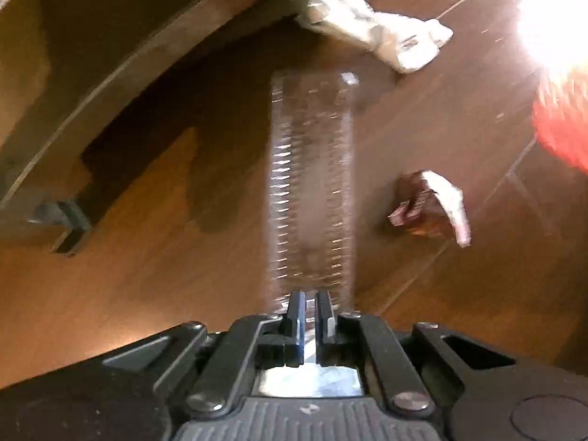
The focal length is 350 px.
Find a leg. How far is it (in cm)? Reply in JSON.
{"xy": [64, 221], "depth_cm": 20.5}
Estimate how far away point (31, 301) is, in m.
0.247
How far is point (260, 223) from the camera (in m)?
0.252
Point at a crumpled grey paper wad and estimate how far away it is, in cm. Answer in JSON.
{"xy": [369, 24], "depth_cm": 22.5}
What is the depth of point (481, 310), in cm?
24.2
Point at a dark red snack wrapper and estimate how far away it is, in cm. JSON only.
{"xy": [430, 207], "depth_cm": 23.5}
